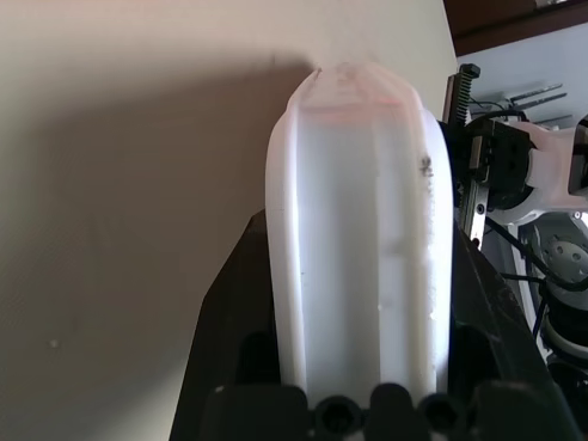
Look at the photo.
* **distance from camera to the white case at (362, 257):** 7 cm
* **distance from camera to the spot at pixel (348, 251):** 7 cm
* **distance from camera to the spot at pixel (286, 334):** 7 cm
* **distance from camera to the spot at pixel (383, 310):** 7 cm
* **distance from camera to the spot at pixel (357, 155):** 7 cm
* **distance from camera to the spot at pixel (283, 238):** 7 cm
